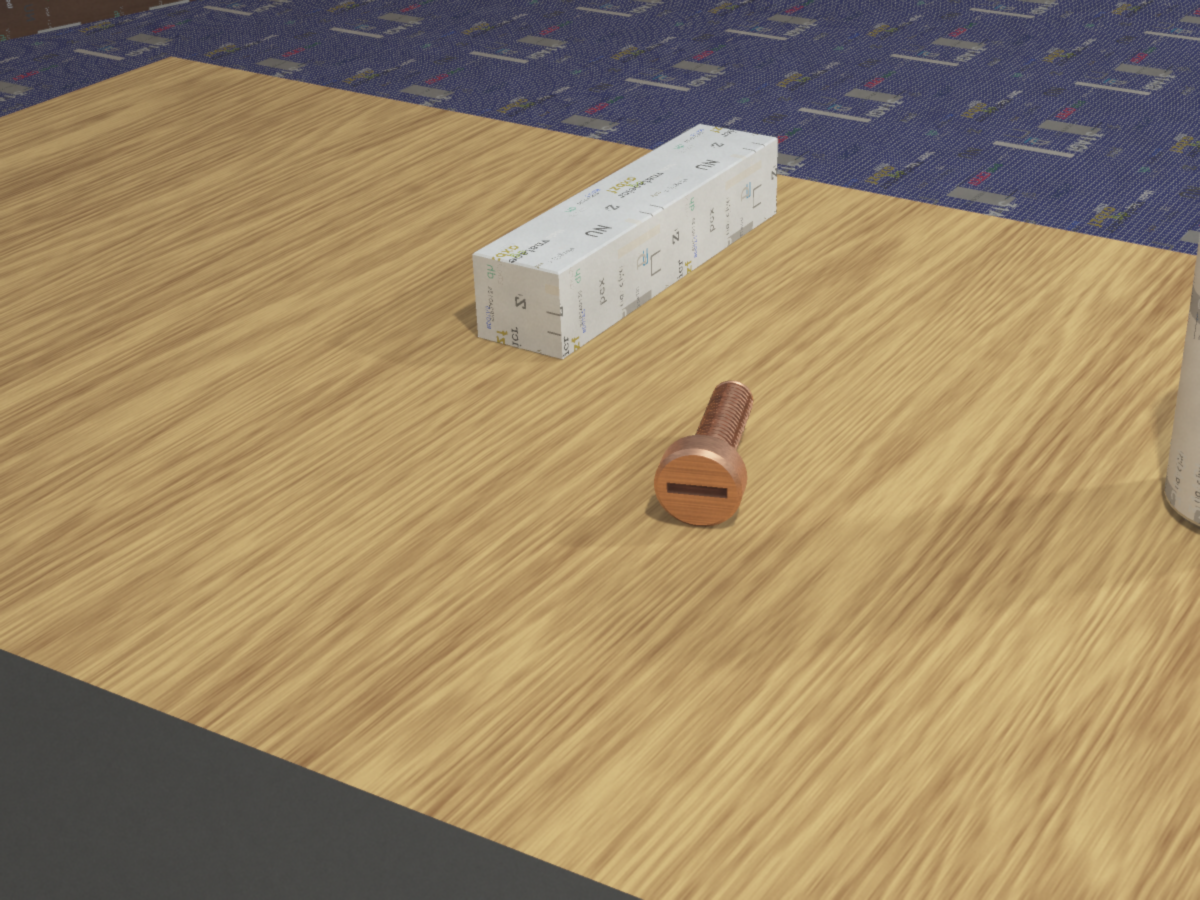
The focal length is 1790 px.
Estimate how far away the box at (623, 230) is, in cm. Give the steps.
Actual span ≈ 5.6 cm
Edge pixels: (597, 183), (659, 292)
Apparent span = sqrt((659 - 597)^2 + (292 - 183)^2) = 125 px
Distance from the camera = focal length * actual span / apparent span = 1790 * 5.6 / 125 = 80.2 cm
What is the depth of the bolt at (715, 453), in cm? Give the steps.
Actual span ≈ 2.4 cm
Edge pixels: (677, 440), (744, 464)
Apparent span = sqrt((744 - 677)^2 + (464 - 440)^2) = 71 px
Distance from the camera = focal length * actual span / apparent span = 1790 * 2.4 / 71 = 60.5 cm
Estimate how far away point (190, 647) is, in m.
0.559
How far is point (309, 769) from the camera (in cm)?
48.7
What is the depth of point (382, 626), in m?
0.565
